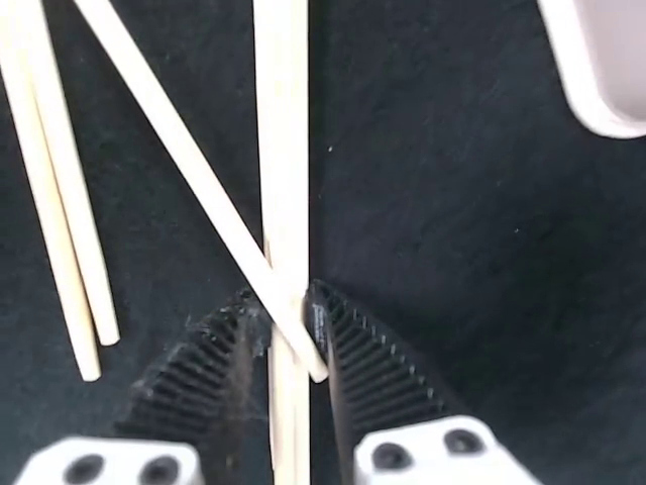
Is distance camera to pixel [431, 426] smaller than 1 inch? no
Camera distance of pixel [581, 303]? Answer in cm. 13.5 centimeters
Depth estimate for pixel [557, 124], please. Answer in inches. 4.8 inches
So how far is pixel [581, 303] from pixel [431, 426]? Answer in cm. 8.1 centimeters
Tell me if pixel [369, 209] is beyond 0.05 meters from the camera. yes
